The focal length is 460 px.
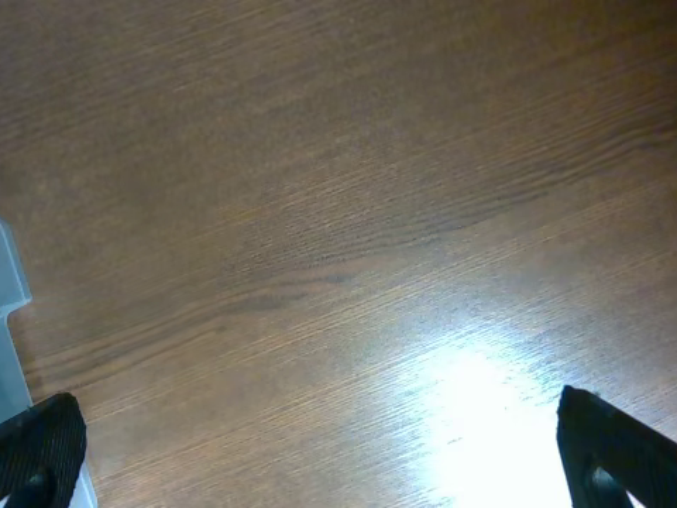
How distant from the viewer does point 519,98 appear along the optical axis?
0.35m

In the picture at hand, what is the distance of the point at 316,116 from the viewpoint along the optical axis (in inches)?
12.97

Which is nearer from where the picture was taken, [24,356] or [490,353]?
[24,356]

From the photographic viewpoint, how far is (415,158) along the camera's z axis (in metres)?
0.34

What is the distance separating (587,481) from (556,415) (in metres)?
0.01

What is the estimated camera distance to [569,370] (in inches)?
14.74

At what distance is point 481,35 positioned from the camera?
0.35 m

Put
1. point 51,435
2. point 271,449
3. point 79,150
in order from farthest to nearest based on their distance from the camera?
point 271,449, point 79,150, point 51,435

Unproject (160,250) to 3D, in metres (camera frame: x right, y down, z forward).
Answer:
(-0.126, -0.003, 0.315)

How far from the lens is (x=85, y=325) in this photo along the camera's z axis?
0.31m

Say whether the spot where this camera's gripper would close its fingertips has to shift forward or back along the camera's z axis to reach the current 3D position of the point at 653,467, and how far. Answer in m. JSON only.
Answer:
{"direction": "back", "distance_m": 0.026}

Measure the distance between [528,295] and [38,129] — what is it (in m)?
0.38

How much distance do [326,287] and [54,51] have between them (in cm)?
25.0

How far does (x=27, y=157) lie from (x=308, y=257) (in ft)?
0.68

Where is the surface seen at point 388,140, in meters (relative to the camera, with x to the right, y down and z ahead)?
(0.036, -0.083, 0.339)

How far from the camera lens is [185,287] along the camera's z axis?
319 mm

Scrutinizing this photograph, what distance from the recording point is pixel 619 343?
38.1cm

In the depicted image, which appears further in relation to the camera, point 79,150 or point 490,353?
point 490,353

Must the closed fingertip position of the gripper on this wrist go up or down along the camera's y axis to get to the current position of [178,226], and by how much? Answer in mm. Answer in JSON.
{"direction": "up", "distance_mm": 54}

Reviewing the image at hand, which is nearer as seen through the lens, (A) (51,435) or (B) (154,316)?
(A) (51,435)

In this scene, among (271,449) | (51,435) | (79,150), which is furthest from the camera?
(271,449)

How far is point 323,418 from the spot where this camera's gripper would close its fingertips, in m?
0.26

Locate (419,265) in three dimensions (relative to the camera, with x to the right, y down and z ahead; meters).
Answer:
(0.060, 0.009, 0.348)

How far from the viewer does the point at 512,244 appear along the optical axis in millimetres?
360

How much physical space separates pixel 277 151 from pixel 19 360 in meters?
0.23

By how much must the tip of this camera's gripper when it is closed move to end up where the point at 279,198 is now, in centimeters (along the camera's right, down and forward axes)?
(-3.5, -7.5, 23.3)

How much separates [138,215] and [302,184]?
4.63 inches
